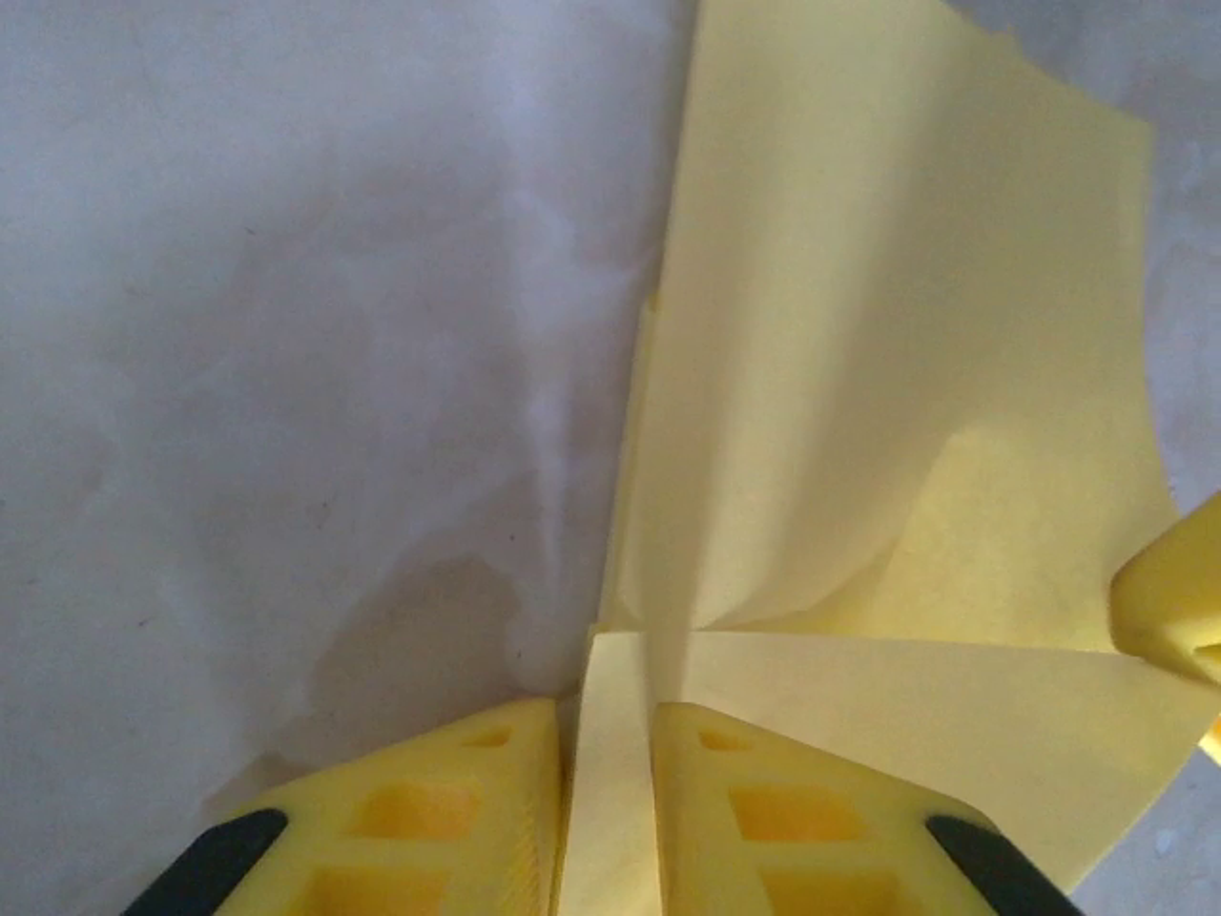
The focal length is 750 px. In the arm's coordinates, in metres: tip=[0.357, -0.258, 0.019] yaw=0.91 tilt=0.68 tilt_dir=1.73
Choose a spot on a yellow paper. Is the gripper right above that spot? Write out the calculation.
Yellow paper: pixel (1054, 739)
Spot straight below the gripper: (591, 730)
Error right in the picture ≈ 0.100 m
Error up in the picture ≈ -0.017 m
Picture right, in the arm's axes = (cos(yaw), sin(yaw)) = (cos(0.91), sin(0.91)) = (0.614, 0.790)
Picture up, in the arm's axes = (-sin(yaw), cos(yaw)) = (-0.790, 0.614)
Move = error right × picture right + error up × picture up = 0.100 × (0.614, 0.790) + (-0.017) × (-0.790, 0.614) = (0.075, 0.069) m
New position = tip + move = (0.357, -0.258) + (0.075, 0.069) = (0.432, -0.189) m
Distance to move = √(0.075² + 0.069²) = 0.102 m
Lined up (within 0.02 m)? 0.102 ≥ 0.02, so no
